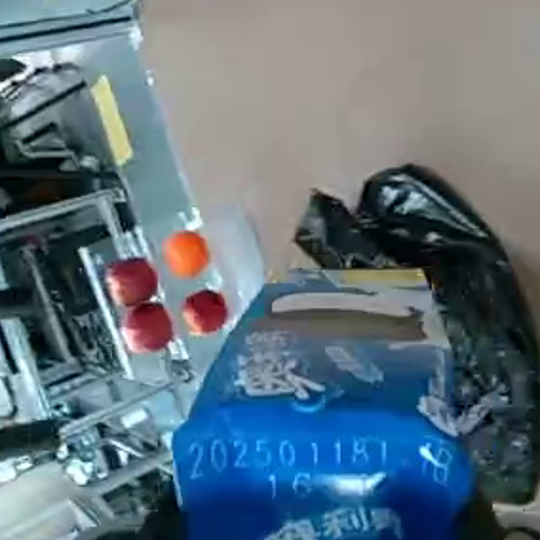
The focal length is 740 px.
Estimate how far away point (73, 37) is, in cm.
130.0
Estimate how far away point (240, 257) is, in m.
1.23
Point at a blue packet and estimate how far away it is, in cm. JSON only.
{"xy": [326, 474], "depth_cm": 12.3}
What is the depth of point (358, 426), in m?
0.12
